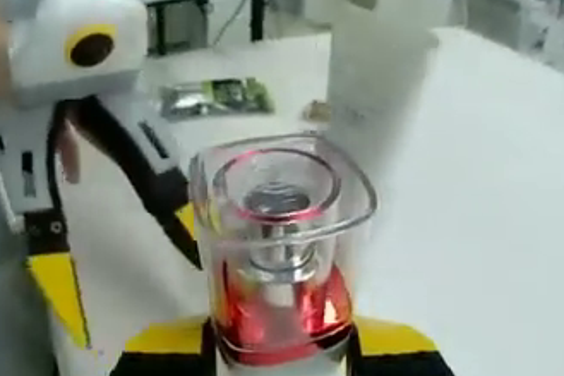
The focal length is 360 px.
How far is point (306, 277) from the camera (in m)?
0.081
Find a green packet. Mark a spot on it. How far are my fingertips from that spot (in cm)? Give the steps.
Where the fingertips would meet: pixel (313, 308), depth ≈ 12.8 cm
Green packet: pixel (230, 97), depth ≈ 50.9 cm
Forward = object depth - fingertip depth = 50.9 - 12.8 = 38.1 cm
Right of the fingertips ≈ -8.7 cm
Down from the fingertips ≈ -14.5 cm
Straight-line distance = √(forward² + right² + down²) = √(38.1² + (-8.7)² + (-14.5)²) = 41.7 cm
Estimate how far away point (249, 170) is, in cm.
8.6
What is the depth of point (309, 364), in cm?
8.8
